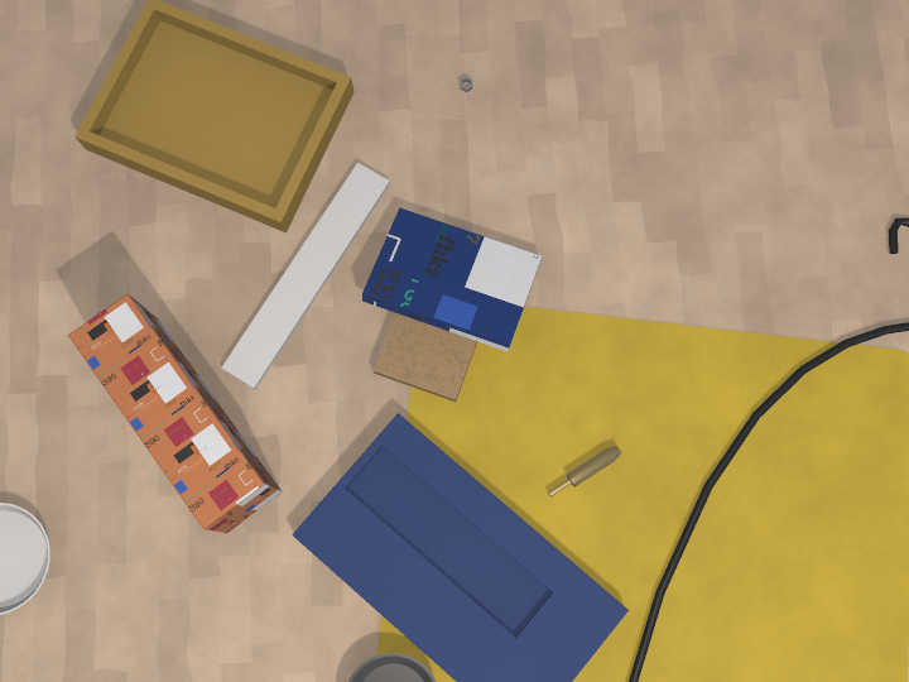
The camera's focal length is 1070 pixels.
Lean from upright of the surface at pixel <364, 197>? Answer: 90°
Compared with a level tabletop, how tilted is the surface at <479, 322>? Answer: 12°
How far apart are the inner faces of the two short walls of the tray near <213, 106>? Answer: 15 cm
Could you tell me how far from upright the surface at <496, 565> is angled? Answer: 90°
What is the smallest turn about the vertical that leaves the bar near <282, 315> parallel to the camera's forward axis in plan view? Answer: 32°
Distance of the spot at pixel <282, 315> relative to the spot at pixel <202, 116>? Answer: 17 cm
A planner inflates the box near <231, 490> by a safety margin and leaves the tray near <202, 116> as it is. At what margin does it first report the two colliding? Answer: 10 cm
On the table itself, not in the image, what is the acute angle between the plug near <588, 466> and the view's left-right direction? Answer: 33°
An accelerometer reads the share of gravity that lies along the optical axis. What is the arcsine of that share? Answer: 78°
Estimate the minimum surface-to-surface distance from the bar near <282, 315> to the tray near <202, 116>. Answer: 2 cm
